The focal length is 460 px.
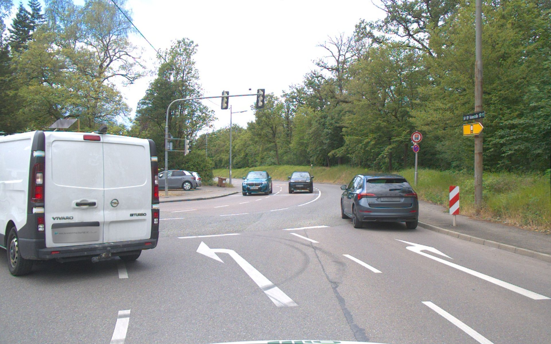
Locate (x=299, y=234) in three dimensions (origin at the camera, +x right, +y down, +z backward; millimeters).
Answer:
(464, 1494, -11168)

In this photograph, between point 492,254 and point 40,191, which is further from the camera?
point 492,254

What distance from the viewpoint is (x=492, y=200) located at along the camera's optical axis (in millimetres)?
14076

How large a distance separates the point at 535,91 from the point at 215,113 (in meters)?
36.5

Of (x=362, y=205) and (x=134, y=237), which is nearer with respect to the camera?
(x=134, y=237)

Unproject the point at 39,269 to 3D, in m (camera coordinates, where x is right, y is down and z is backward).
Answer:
(-3.28, 1.31, -6.33)

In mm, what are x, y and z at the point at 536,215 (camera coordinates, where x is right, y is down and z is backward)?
(6492, 1118, -11735)

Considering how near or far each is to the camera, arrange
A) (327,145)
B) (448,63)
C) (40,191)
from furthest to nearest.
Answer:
(327,145)
(448,63)
(40,191)

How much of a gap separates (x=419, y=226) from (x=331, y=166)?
54147mm

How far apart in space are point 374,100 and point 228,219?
1493 inches

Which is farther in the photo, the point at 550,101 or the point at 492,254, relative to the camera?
the point at 550,101

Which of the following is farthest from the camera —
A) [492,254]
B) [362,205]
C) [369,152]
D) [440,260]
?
[369,152]

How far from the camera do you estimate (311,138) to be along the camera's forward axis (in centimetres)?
7930

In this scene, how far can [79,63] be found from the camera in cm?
3999

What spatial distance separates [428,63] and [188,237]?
16.5 metres

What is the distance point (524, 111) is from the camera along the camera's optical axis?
64.8ft

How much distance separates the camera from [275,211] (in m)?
18.0

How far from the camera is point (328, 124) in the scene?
224 ft

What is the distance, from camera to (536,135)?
19.0 m

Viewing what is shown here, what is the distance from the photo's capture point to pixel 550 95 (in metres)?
19.6

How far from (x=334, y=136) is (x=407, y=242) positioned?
192 feet

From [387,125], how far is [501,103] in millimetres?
20268

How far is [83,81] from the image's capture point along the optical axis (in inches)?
1603
